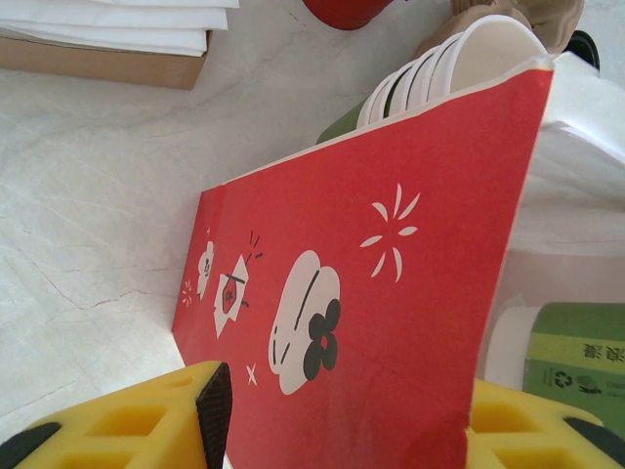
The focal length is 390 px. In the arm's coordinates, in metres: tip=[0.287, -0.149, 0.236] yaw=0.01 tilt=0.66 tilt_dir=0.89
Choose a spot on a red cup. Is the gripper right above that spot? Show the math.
Red cup: at (348, 15)
Where the gripper would land: (310, 380)
Gap right in the image ~ 0.131 m
Gap up in the image ~ 0.232 m
Image right, in the arm's axes = (cos(yaw), sin(yaw)) = (cos(0.01), sin(0.01)) = (1.000, 0.010)
Image up, in the arm's axes = (-sin(yaw), cos(yaw)) = (-0.010, 1.000)
Move = gap right * image right + gap up * image up = 0.131 * (1.000, 0.010) + 0.232 * (-0.010, 1.000) = (0.129, 0.233) m
Target = tip + move = (0.287, -0.149) + (0.129, 0.233) = (0.416, 0.084) m
Distance to move = sqrt(0.129**2 + 0.233**2) = 0.266 m
Lined up (within 0.02 m)? 0.266 >= 0.02, so no
